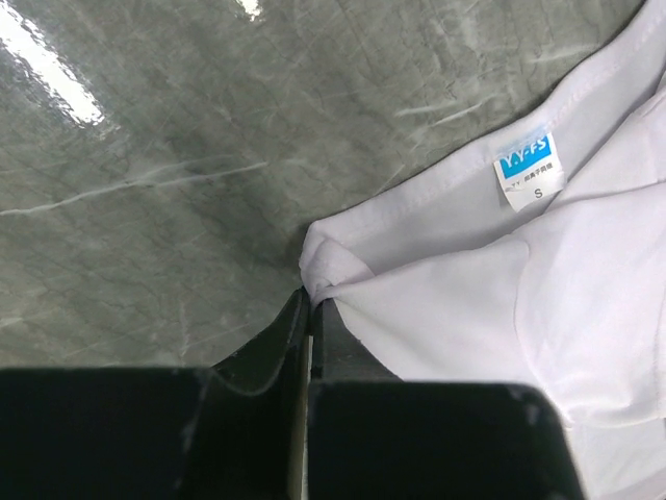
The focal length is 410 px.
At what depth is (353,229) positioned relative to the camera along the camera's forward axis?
159 millimetres

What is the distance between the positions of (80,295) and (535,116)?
183 mm

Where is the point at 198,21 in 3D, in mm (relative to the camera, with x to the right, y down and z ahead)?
(-37, -65, 113)

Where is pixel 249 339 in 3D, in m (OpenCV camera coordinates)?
(-0.035, 0.036, 0.172)

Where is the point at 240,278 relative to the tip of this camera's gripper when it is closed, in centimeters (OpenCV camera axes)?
(-2.9, -0.8, 0.8)

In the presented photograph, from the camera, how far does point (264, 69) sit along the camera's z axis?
0.12m

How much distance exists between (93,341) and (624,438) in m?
0.37

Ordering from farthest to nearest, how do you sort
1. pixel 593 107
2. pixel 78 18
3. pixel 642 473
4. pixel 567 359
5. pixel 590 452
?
pixel 642 473 > pixel 590 452 > pixel 567 359 > pixel 593 107 > pixel 78 18

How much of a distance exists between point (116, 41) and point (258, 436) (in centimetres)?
11.0

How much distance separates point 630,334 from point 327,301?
21.6 centimetres

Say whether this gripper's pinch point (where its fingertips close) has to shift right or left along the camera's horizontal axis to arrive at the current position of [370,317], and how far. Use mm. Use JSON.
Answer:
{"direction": "right", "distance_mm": 23}

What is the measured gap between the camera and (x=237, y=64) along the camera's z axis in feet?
0.40

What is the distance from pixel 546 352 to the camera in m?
0.23

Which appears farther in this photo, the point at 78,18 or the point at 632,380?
the point at 632,380

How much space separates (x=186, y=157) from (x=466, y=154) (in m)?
0.10

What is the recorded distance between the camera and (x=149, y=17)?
0.11 metres

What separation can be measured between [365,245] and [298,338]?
72 mm

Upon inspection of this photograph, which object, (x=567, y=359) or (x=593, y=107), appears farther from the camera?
(x=567, y=359)

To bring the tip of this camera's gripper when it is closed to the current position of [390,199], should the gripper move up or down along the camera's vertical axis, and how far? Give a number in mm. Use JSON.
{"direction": "up", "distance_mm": 38}

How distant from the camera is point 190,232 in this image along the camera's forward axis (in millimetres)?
142

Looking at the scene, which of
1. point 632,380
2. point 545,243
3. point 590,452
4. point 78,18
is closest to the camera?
point 78,18

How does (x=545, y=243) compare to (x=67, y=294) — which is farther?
(x=545, y=243)

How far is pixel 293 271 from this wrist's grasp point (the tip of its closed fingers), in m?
0.02

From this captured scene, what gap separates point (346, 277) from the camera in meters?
0.16

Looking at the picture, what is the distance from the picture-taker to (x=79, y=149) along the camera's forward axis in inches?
4.68

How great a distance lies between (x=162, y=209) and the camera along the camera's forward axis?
0.14 m

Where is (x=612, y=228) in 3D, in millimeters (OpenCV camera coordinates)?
(139, -12, 200)
